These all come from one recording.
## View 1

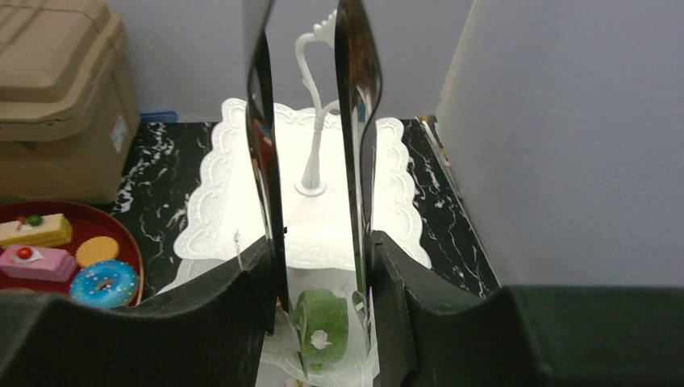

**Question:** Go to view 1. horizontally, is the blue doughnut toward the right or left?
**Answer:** left

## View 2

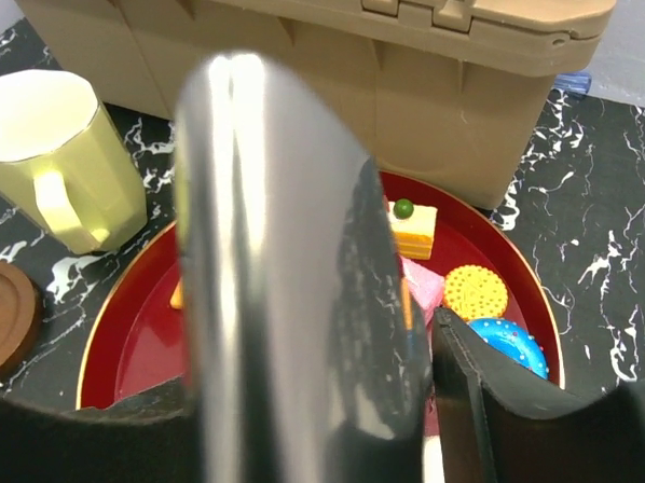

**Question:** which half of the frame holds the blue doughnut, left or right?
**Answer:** right

